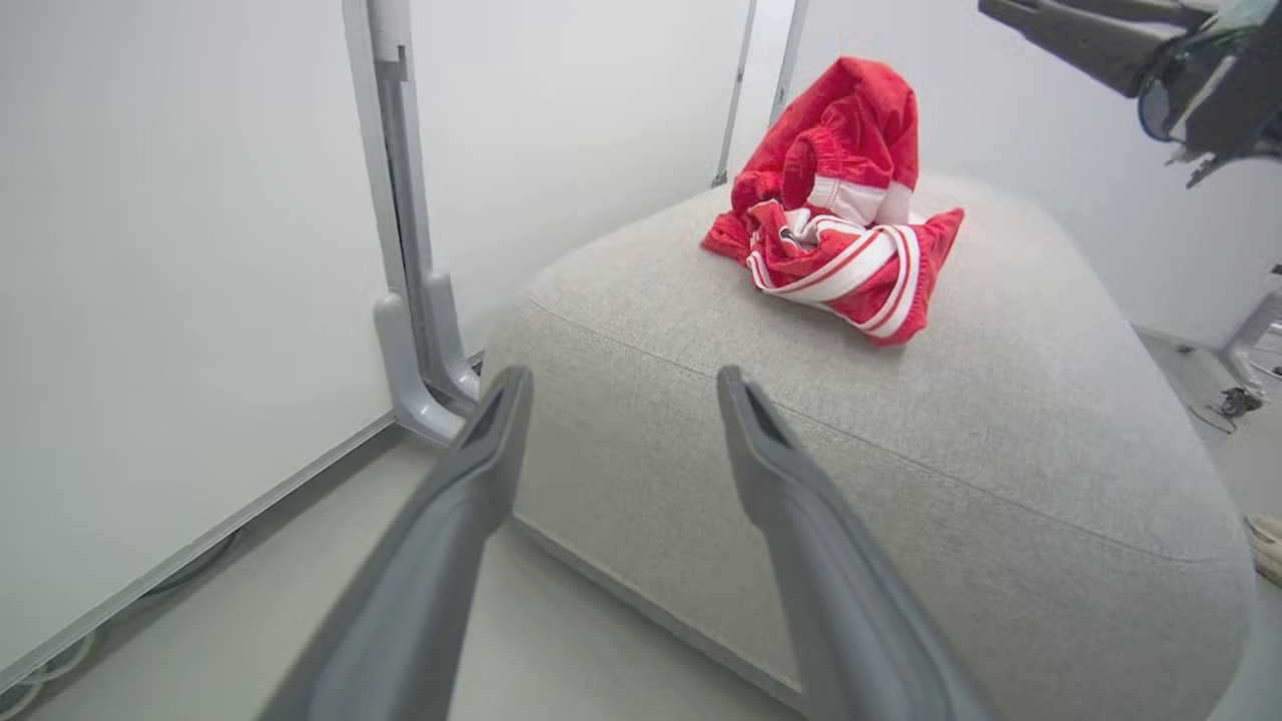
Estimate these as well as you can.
To pick up the clothing, how wide is it across?
A) 6.7 centimetres
B) 17.3 centimetres
C) 10.8 centimetres
D) 4.2 centimetres
B) 17.3 centimetres
Which is the more distant of the grey post and the clothing?
A) the clothing
B) the grey post
B) the grey post
Work out how far the seat is from the camera's viewpoint.
A) 29.1 centimetres
B) 14.6 centimetres
A) 29.1 centimetres
